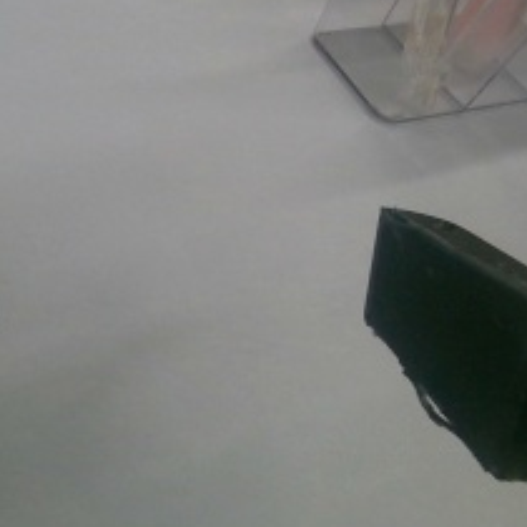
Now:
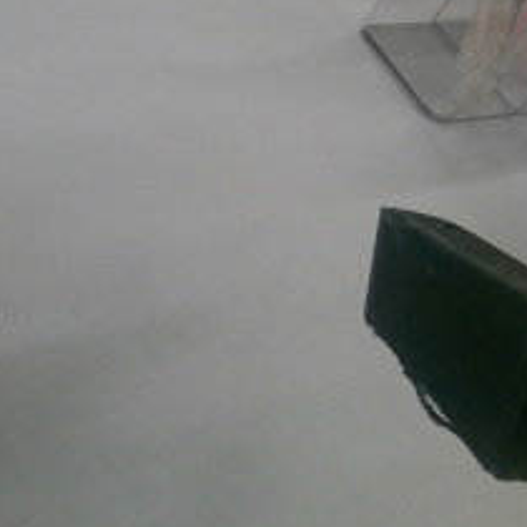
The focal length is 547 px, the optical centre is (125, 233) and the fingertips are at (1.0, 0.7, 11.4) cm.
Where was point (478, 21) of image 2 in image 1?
[414, 24]
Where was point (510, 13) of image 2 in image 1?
[447, 10]
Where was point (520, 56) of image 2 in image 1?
[462, 52]
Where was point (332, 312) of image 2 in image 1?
[315, 318]
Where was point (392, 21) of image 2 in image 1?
[342, 27]
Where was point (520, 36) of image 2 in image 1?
[457, 32]
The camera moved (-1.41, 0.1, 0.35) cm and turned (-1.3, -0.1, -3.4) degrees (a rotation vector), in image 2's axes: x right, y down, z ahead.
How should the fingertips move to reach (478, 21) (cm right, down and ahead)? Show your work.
Match in image 1: (414, 24)
Lens distortion: small
Corrected for the turn = (414, 24) rotated by (1.3, 0.1, 3.4) degrees = (430, 27)
Shift in x = 430 − 478 = -48 px
Pixels from centre = 430 − 125 = 305 px
Depth = (focal length × move right − pixels from centre × move ahead) ÷ shift = (547 × (-1.41) − 305 × 0.35) ÷ (-48) = (-771.27 − 106.75) ÷ (-48) = -878.02 ÷ (-48) = 18.3 cm
Right of the camera = (x − centre x) × depth ÷ focal length = (478 − 125) × 18.3 ÷ 547 = 11.8 cm
Down from the camera = (y − centre y) × depth ÷ focal length = (21 − 233) × 18.3 ÷ 547 = -7.1 cm
From the fingertips = (right, down, depth) − fingertips = (11.8, -7.1, 18.3) − (1.0, 0.7, 11.4) = (10.8, -7.8, 6.9) cm
Would closing now pinch that exact spot? no
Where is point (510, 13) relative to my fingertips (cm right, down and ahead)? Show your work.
Match in image 1: (447, 10)
Lens distortion: small
Corrected for the turn = (447, 10) rotated by (1.3, 0.1, 3.4) degrees = (464, 15)
Shift in x = 464 − 510 = -46 px
Pixels from centre = 464 − 125 = 339 px
Depth = (focal length × move right − pixels from centre × move ahead) ÷ shift = (547 × (-1.41) − 339 × 0.35) ÷ (-46) = (-771.27 − 118.65) ÷ (-46) = -889.92 ÷ (-46) = 19.3 cm
Right of the camera ≈ 13.8 cm
Down from the camera ≈ -7.9 cm
From the fingertips = (right, down, depth) − fingertips = (13.8, -7.9, 19.3) − (1.0, 0.7, 11.4) = (12.8, -8.6, 7.9) cm
Would closing now pinch that exact spot? no
